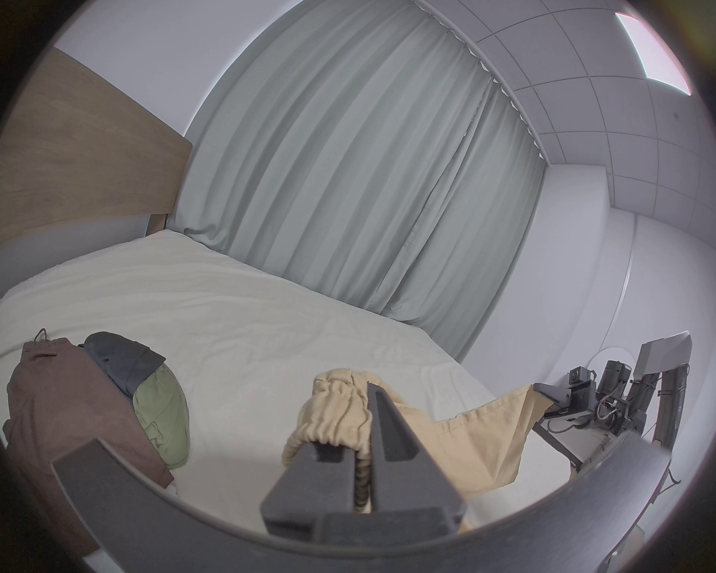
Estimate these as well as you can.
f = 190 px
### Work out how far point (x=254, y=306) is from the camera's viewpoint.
640 millimetres

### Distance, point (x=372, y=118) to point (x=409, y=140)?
271 millimetres

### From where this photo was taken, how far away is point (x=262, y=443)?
243 millimetres

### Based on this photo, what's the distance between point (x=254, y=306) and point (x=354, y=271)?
766 millimetres

